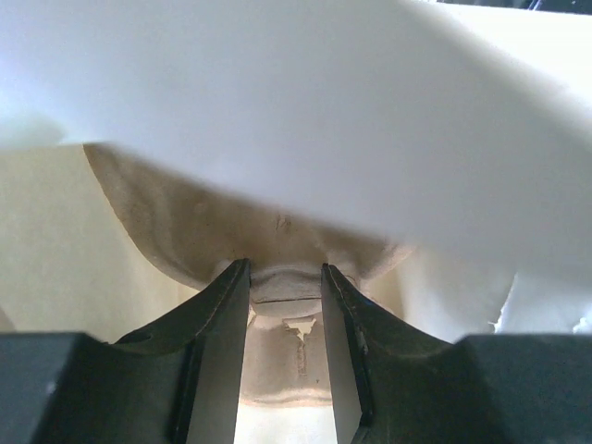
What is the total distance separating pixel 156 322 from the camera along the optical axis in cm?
8.5

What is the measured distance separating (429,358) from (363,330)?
0.118 ft

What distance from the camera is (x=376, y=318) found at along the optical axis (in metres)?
0.087

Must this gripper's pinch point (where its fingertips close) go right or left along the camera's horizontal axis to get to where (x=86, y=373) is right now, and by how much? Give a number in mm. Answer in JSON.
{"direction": "left", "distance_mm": 19}

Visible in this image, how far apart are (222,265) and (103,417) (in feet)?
0.342

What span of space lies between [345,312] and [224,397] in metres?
0.037

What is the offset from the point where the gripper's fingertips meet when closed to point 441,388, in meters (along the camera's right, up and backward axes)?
(0.019, -0.001, 0.108)

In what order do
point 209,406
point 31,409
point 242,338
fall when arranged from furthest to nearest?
1. point 242,338
2. point 209,406
3. point 31,409

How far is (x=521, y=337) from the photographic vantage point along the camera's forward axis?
34mm

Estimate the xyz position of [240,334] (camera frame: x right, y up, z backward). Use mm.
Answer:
(-16, -35, -118)

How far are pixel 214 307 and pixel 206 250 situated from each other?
0.162ft

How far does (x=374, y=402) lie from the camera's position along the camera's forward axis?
6.3 cm

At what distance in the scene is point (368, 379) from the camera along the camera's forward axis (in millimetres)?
65

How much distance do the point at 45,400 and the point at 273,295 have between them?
0.121 meters

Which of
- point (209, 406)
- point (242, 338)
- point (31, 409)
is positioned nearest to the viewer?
point (31, 409)

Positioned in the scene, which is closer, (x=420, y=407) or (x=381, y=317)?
(x=420, y=407)

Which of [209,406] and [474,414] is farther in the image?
[209,406]

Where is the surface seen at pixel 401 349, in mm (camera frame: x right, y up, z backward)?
(20, -22, -64)

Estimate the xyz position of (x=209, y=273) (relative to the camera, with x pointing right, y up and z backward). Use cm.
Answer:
(-3.1, -1.9, -14.2)

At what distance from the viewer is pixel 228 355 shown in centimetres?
9.6

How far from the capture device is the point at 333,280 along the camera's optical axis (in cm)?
11.8

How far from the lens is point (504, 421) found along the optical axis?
0.030 m

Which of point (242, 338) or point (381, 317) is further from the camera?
point (242, 338)

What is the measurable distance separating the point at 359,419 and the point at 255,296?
87 mm

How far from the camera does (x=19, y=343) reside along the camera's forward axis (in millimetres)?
33

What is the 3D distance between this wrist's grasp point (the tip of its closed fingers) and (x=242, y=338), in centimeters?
3.5
